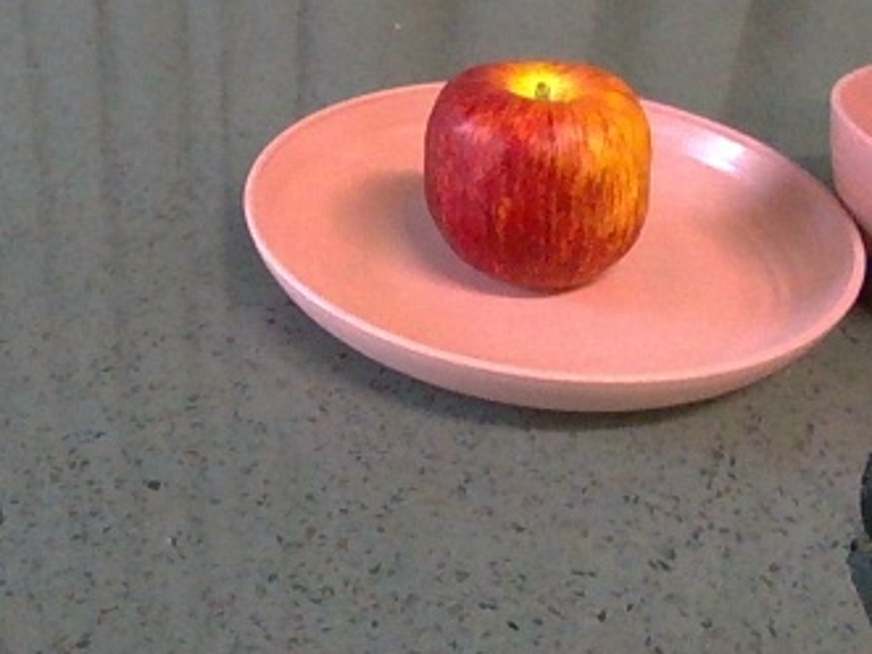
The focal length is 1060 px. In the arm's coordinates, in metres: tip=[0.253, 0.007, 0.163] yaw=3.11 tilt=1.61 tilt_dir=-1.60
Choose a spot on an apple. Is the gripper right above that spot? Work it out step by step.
Apple: at (536, 172)
Where the gripper would land: below the image
Gap right in the image ≈ 0.056 m
Gap up in the image ≈ 0.190 m
Image right, in the arm's axes = (cos(yaw), sin(yaw)) = (cos(3.11), sin(3.11)) = (-1.000, 0.032)
Image up, in the arm's axes = (-sin(yaw), cos(yaw)) = (-0.032, -1.000)
Move = gap right · image right + gap up · image up = 0.056 · (-1.000, 0.032) + 0.190 · (-0.032, -1.000) = (-0.062, -0.188) m
Target = tip + move = (0.253, 0.007) + (-0.062, -0.188) = (0.191, -0.181) m
Length of the move = √((-0.062)² + (-0.188)²) = 0.198 m
Lined up (within 0.02 m)? 0.198 ≥ 0.02, so no
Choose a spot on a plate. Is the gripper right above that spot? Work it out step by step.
Plate: at (728, 304)
Where the gripper would land: below the image
Gap right in the image ≈ 0.123 m
Gap up in the image ≈ 0.196 m
Image right, in the arm's axes = (cos(yaw), sin(yaw)) = (cos(3.11), sin(3.11)) = (-1.000, 0.032)
Image up, in the arm's axes = (-sin(yaw), cos(yaw)) = (-0.032, -1.000)
Move = gap right · image right + gap up · image up = 0.123 · (-1.000, 0.032) + 0.196 · (-0.032, -1.000) = (-0.129, -0.192) m
Target = tip + move = (0.253, 0.007) + (-0.129, -0.192) = (0.124, -0.185) m
Length of the move = √((-0.129)² + (-0.192)²) = 0.231 m
Lined up (within 0.02 m)? 0.231 ≥ 0.02, so no
